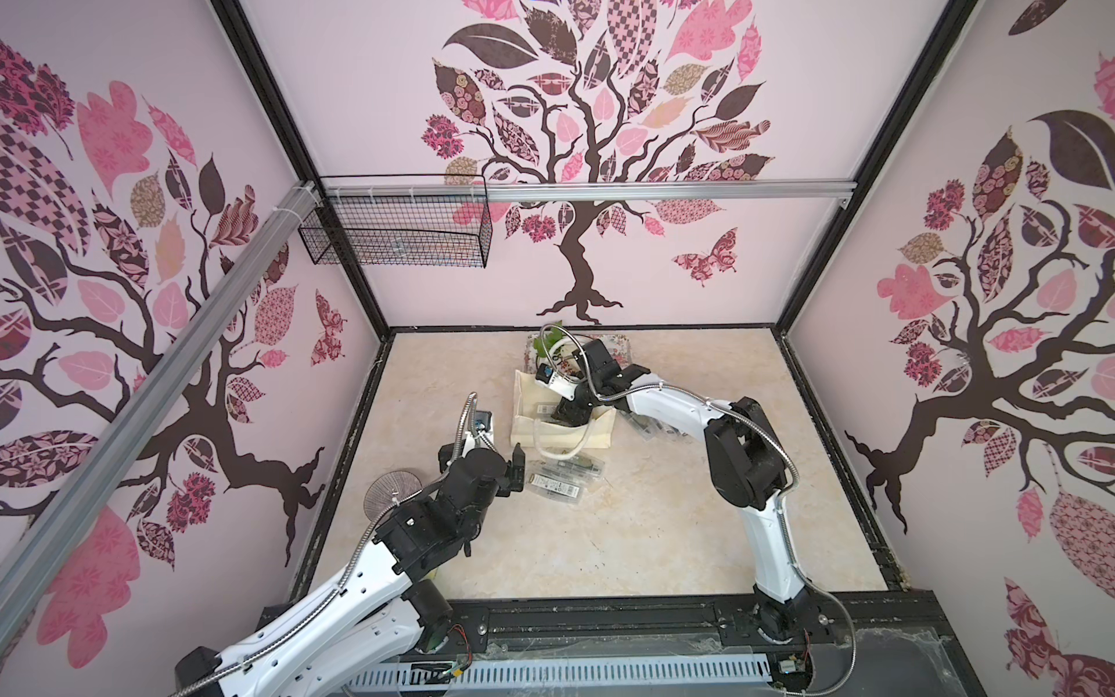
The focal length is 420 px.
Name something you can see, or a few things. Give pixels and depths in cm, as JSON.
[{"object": "black wire basket", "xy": [355, 226], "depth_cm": 97.7}]
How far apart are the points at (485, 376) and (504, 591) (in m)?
0.529
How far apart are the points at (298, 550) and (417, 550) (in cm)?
56.1
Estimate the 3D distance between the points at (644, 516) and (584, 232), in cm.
68.5
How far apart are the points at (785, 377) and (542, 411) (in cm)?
65.7
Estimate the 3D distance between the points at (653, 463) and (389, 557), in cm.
61.6
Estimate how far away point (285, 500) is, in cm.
83.8
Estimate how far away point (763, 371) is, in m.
1.137
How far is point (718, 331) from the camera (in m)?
1.234
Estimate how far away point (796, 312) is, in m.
1.209
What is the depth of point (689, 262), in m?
1.136
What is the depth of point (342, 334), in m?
1.054
